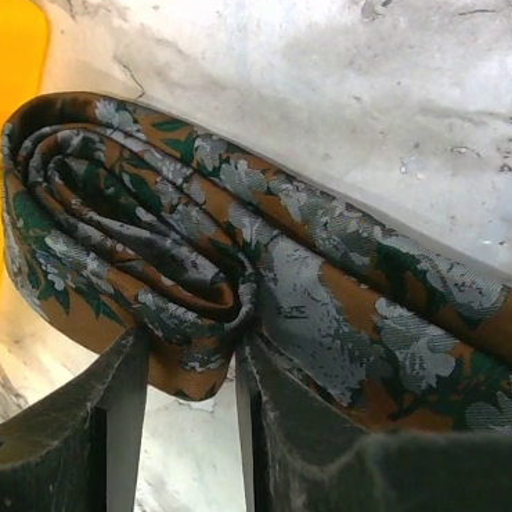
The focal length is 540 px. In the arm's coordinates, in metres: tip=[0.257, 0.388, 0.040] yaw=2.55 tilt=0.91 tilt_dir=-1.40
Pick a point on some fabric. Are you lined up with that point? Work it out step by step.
Fabric: pixel (144, 220)
Spot straight below the gripper: (193, 343)
Offset right in the image ~ -0.023 m
Offset up in the image ~ 0.031 m
Image right, in the arm's axes = (cos(yaw), sin(yaw)) = (cos(2.55), sin(2.55)) = (-0.830, 0.558)
Image up, in the arm's axes = (-sin(yaw), cos(yaw)) = (-0.558, -0.830)
Move = offset right * image right + offset up * image up = -0.023 * (-0.830, 0.558) + 0.031 * (-0.558, -0.830) = (0.002, -0.039) m
New position = tip + move = (0.257, 0.388) + (0.002, -0.039) = (0.259, 0.349) m
Length of the move = sqrt(0.002**2 + (-0.039)**2) = 0.039 m
Lined up (within 0.02 m)? 0.039 >= 0.02, so no
